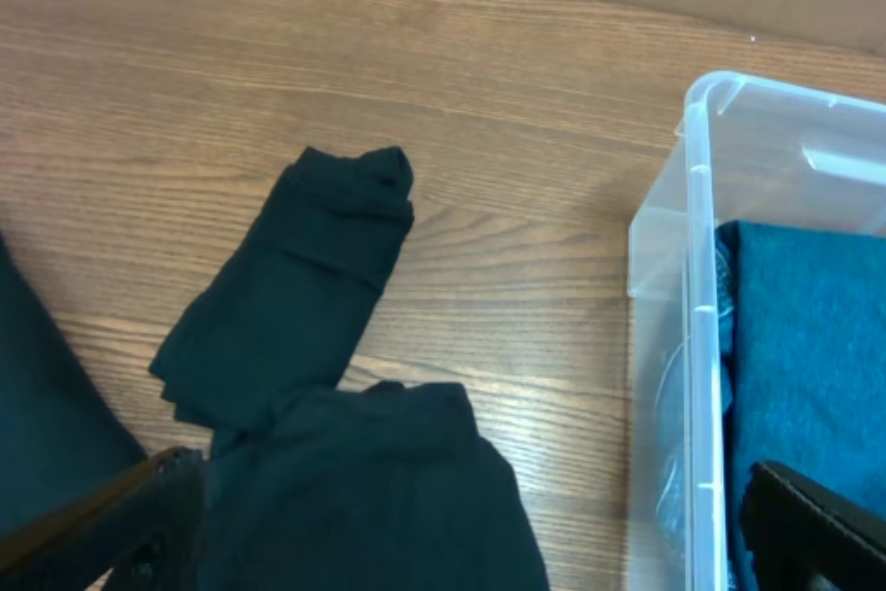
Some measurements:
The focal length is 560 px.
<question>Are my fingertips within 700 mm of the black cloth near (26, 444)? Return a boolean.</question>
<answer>true</answer>
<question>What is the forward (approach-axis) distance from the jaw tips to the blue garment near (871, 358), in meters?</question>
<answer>about 0.215 m</answer>
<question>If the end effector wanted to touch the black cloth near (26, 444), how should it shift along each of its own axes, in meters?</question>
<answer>0.225 m to the left, 0.126 m down, 0.144 m forward</answer>
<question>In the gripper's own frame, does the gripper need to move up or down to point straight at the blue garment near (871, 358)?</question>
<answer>down</answer>
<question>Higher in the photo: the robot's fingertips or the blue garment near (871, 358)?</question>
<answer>the blue garment near (871, 358)</answer>
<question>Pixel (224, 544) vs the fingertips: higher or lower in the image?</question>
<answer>lower</answer>
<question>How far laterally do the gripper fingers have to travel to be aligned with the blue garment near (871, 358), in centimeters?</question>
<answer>24.5 cm to the right</answer>
